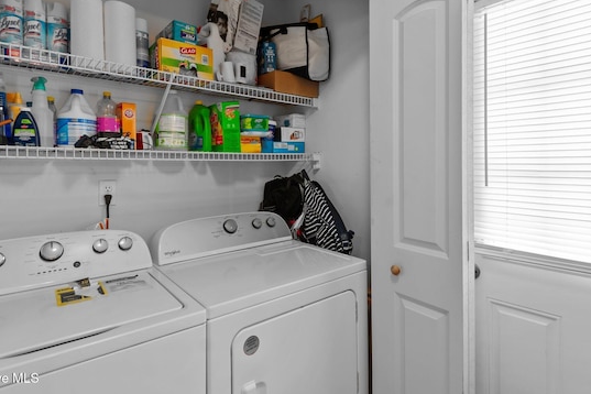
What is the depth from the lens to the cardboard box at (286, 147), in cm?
220.9
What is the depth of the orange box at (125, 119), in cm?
163.3
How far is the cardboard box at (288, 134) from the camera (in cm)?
227.2
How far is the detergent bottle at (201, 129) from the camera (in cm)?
193.1
